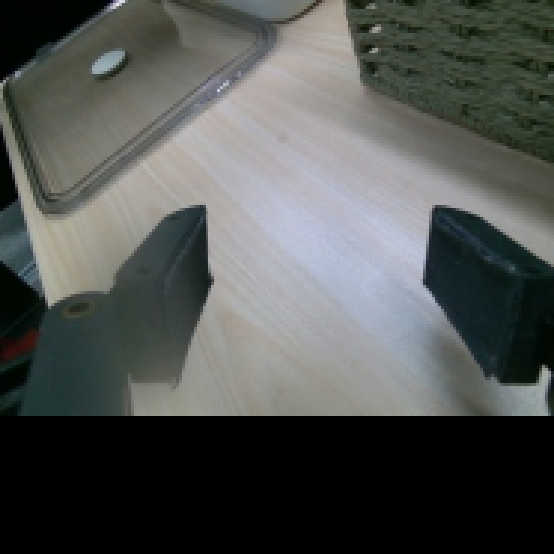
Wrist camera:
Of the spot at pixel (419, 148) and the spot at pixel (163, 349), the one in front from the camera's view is the spot at pixel (163, 349).
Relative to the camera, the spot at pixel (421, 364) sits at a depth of 11.7 cm.
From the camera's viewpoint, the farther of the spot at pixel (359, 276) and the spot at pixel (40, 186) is the spot at pixel (40, 186).
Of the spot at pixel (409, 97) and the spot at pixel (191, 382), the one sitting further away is the spot at pixel (409, 97).
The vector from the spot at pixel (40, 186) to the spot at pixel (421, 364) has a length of 25.9 cm.
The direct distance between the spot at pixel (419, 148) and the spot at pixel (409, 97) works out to 2.8 cm.
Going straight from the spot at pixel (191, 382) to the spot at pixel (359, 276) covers 7.5 cm.
